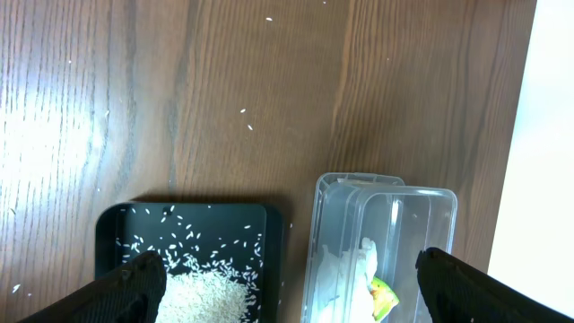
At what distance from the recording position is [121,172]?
0.31 m

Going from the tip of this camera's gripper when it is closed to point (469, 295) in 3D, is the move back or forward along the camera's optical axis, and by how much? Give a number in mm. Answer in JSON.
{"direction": "back", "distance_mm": 29}

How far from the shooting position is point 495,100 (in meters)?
0.49

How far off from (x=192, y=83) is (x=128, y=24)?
0.09m

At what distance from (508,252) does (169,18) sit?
618 mm

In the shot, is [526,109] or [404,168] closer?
[404,168]

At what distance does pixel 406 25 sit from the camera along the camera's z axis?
1.360 ft

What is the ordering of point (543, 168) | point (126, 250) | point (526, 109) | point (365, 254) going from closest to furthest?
point (126, 250)
point (365, 254)
point (543, 168)
point (526, 109)

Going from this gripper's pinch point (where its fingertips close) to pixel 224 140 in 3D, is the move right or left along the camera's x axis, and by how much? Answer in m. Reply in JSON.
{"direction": "left", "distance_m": 0.075}

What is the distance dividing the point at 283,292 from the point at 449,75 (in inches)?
16.00

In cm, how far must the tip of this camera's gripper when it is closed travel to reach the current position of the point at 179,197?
27.0

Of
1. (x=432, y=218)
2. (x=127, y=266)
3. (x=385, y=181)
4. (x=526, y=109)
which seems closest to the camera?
(x=127, y=266)

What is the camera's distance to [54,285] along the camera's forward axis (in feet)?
0.99

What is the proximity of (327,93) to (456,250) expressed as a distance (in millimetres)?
353

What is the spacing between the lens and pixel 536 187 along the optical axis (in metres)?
0.46

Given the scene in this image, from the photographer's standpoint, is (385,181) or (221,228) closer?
(221,228)

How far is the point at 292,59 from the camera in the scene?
1.192 feet

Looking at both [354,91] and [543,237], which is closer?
[354,91]

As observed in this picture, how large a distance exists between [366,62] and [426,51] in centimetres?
10.7

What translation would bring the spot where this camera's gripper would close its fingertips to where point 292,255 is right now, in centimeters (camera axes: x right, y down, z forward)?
(0.6, 9.0, 29.4)

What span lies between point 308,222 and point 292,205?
1.31 inches

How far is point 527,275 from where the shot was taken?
1.513 feet

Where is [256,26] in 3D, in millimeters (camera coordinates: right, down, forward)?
(-39, -161, 344)

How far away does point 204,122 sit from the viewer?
336mm

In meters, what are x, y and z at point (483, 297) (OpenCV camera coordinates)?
(0.042, 0.029, 0.063)

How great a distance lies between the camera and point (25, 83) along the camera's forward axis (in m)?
0.28

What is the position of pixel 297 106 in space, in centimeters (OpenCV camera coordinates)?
(1.0, -7.1, 37.1)
